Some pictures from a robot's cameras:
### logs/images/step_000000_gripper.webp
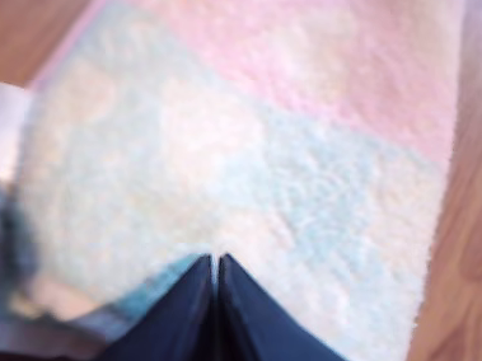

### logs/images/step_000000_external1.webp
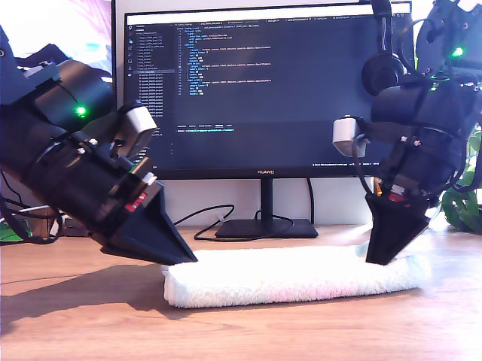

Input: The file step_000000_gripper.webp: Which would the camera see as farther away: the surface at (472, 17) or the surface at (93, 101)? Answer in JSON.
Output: {"answer": "surface at (472, 17)"}
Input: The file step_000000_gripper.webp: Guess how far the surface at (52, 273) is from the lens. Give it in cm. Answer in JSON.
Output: {"answer_cm": 13.4}
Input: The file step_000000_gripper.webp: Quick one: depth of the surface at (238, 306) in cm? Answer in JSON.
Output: {"answer_cm": 10.5}
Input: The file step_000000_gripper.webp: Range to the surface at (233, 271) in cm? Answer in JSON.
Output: {"answer_cm": 12.1}
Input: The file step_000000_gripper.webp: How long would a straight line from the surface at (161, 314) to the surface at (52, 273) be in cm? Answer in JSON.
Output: {"answer_cm": 4.4}
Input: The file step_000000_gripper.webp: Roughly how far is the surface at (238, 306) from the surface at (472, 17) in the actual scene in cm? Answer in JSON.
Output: {"answer_cm": 20.1}
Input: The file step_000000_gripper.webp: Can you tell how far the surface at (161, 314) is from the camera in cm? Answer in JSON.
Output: {"answer_cm": 10.2}
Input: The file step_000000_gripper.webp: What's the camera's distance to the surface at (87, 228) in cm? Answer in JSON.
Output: {"answer_cm": 13.9}
